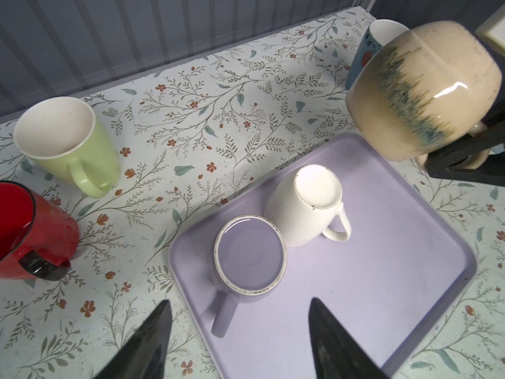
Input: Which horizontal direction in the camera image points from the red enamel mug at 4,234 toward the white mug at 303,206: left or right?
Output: right
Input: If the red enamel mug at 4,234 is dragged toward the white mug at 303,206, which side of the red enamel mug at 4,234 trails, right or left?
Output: left
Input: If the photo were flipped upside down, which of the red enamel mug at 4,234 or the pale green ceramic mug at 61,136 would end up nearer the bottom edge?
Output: the pale green ceramic mug
